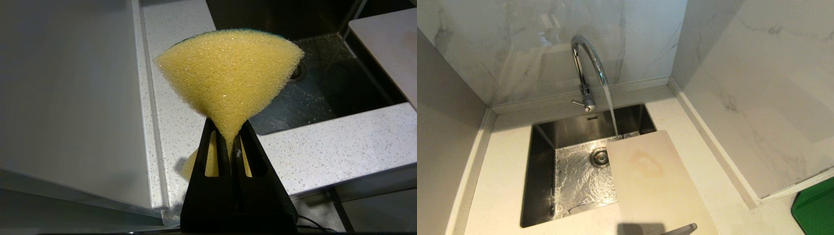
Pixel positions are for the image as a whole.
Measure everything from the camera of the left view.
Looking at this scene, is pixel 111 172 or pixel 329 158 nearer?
pixel 111 172

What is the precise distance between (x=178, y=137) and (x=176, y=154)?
29 mm

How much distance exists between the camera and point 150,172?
0.954 feet

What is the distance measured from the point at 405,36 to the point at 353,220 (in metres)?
0.851

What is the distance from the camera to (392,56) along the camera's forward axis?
44.0 centimetres

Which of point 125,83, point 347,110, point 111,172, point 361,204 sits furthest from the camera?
point 361,204

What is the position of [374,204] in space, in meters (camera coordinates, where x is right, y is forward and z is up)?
(0.641, 0.816, -0.328)

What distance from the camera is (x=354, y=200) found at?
3.054 feet

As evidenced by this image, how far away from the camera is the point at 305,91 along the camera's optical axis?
0.680 metres

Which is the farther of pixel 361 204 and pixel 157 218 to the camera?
pixel 361 204

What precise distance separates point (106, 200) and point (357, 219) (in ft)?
3.730

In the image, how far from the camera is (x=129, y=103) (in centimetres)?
28.2

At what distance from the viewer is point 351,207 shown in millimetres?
960

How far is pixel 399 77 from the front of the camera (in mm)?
413

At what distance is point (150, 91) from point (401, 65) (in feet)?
1.648

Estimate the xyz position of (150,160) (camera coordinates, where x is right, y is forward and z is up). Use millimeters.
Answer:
(-84, 299, -57)

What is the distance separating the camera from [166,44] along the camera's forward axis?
0.458 m

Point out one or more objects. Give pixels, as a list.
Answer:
- sponge (230, 74)
